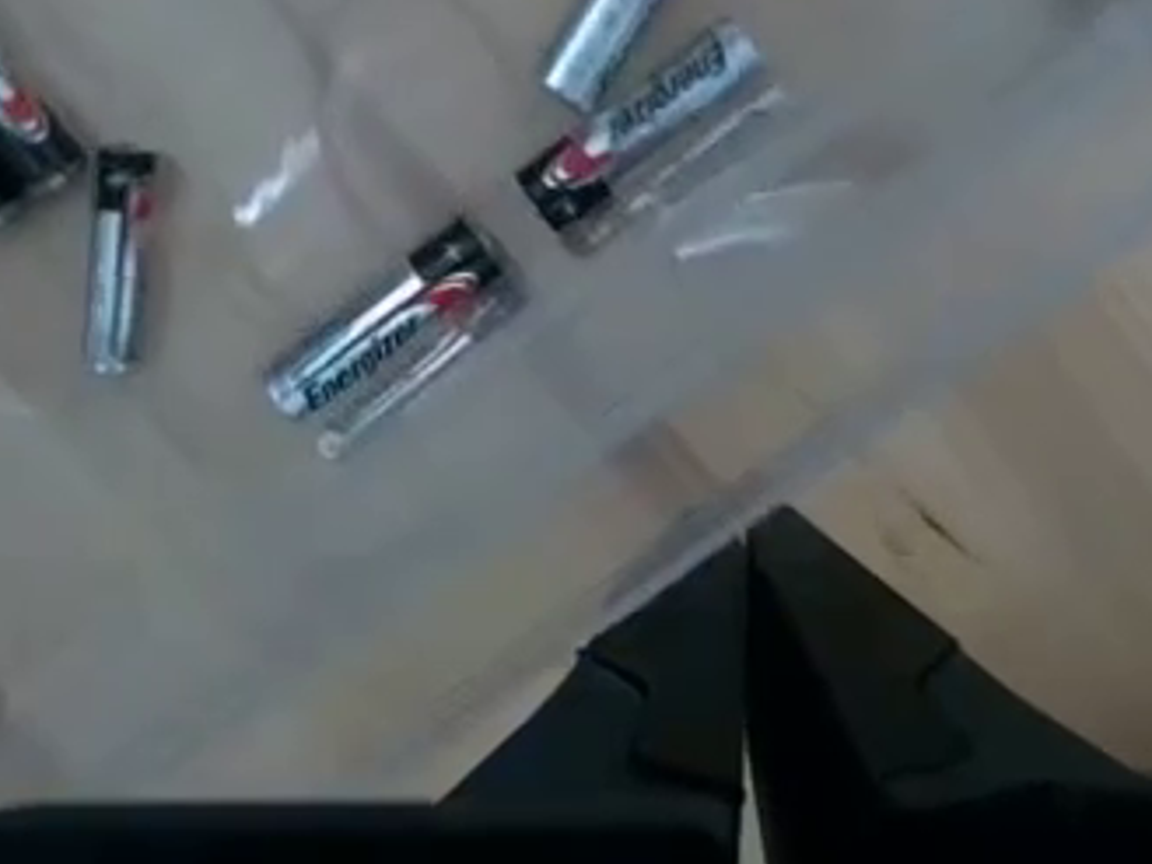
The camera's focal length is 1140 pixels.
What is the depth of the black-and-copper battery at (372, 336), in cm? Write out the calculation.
True size ≈ 5.2 cm
Endpoints: (284, 410), (489, 241)
Size in the image = √((489 - 284)² + (410 - 241)²) = 266 px
Depth = focal length × true size / size in the image = 1140 × 5.2 / 266 = 22.3 cm
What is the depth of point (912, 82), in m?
0.22
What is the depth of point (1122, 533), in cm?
22.6
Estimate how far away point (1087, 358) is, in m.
0.22
